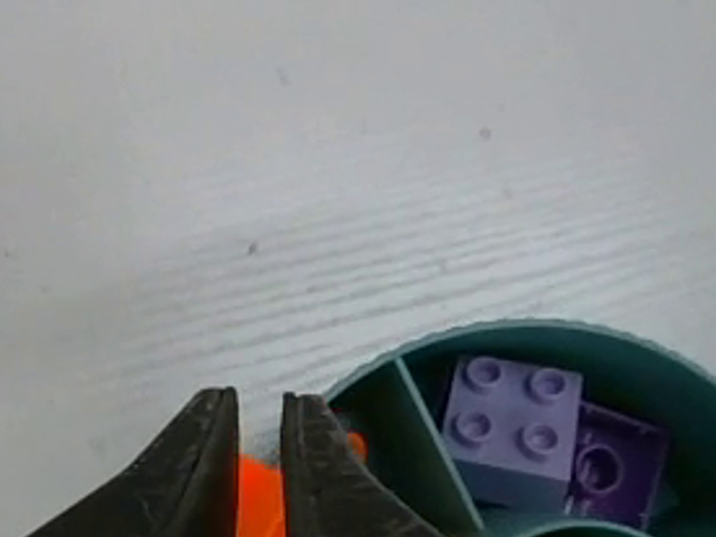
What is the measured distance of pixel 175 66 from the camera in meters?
0.33

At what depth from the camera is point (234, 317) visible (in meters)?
0.31

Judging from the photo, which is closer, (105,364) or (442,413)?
(442,413)

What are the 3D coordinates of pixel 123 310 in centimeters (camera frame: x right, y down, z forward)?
(-7.2, 1.3, 30.9)

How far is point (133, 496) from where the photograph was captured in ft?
0.32

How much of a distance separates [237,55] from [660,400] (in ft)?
0.56

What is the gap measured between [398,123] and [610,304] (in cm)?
9.1

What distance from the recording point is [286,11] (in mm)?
336

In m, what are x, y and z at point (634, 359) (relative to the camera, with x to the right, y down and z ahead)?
(0.065, 0.021, 0.242)

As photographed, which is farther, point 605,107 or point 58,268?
point 605,107

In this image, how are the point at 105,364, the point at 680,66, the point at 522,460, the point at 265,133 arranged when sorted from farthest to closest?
1. the point at 680,66
2. the point at 265,133
3. the point at 105,364
4. the point at 522,460

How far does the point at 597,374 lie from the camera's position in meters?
0.26

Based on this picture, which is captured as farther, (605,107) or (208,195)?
(605,107)

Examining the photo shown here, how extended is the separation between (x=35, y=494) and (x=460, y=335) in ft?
0.48

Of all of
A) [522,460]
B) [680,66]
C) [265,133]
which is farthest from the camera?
[680,66]

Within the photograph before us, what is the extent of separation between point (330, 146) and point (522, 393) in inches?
4.48

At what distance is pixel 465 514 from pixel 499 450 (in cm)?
2.9

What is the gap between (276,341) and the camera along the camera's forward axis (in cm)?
31.4

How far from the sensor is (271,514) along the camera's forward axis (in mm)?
214

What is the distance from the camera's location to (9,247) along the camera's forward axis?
307mm

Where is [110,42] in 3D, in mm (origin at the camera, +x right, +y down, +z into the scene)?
(-80, -73, 325)

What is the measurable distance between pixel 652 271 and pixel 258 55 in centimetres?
14.7

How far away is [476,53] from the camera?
0.34 m
